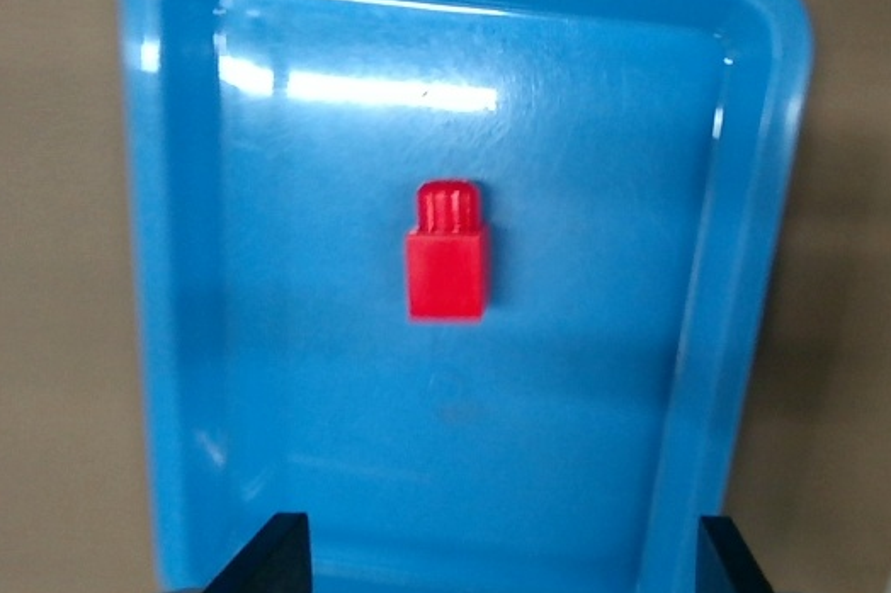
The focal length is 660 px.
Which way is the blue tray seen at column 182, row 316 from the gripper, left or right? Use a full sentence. For alignment with the blue tray seen at column 182, row 316, the direction of travel is left.
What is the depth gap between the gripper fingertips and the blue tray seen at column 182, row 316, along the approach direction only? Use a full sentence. Depth-wise, along the approach, the blue tray seen at column 182, row 316 lies in front of the fingers by 12.8 cm.
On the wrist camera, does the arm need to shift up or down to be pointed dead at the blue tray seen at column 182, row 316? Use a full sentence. In the wrist camera image, pointing straight at the blue tray seen at column 182, row 316 requires the gripper to move up.
